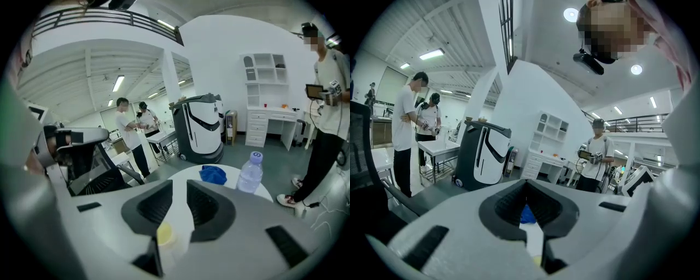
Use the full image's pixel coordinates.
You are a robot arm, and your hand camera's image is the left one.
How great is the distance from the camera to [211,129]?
1.058m

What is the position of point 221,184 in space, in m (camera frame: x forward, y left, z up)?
(0.283, -0.172, -0.180)

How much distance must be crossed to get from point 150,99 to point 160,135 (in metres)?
5.595

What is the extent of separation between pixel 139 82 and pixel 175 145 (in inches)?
115.91

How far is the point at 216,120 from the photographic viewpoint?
1.107 m

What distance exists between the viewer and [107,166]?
0.556m

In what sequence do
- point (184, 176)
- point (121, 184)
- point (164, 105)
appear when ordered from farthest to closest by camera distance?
1. point (164, 105)
2. point (121, 184)
3. point (184, 176)

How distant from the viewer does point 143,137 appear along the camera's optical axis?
142.38 inches

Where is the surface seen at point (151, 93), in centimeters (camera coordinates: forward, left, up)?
(481.3, 179.1, 297.9)

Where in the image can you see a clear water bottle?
(250, 172)

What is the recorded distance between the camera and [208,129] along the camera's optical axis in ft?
3.453

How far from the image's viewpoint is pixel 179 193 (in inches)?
12.48

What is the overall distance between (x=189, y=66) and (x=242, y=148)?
355.9 centimetres

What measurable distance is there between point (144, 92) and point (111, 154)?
13.863ft

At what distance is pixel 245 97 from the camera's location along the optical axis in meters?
1.421

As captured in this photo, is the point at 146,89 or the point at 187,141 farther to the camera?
the point at 146,89

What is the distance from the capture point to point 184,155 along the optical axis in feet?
4.828

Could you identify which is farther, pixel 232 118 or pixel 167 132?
pixel 167 132
